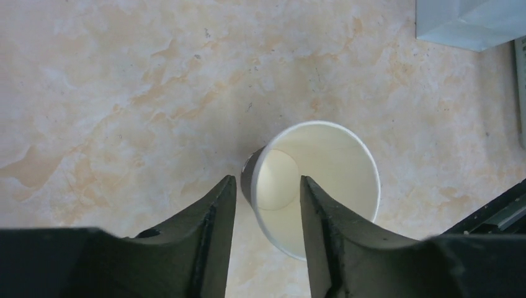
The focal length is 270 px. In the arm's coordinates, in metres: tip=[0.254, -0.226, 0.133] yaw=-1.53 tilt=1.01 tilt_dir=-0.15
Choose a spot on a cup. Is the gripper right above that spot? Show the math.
Cup: at (316, 149)
Where the gripper would land: (262, 183)
Error right in the picture ~ 0.053 m
Error up in the picture ~ 0.026 m
Picture right, in the arm's axes = (cos(yaw), sin(yaw)) = (cos(-1.53), sin(-1.53)) = (0.041, -0.999)
Picture up, in the arm's axes = (-sin(yaw), cos(yaw)) = (0.999, 0.041)
Move = error right * picture right + error up * picture up = 0.053 * (0.041, -0.999) + 0.026 * (0.999, 0.041) = (0.028, -0.052) m
Goal = tip + move = (0.254, -0.226) + (0.028, -0.052) = (0.282, -0.278) m
Length of the move = sqrt(0.028**2 + (-0.052)**2) = 0.059 m
Lined up (within 0.02 m)? 0.059 >= 0.02, so no
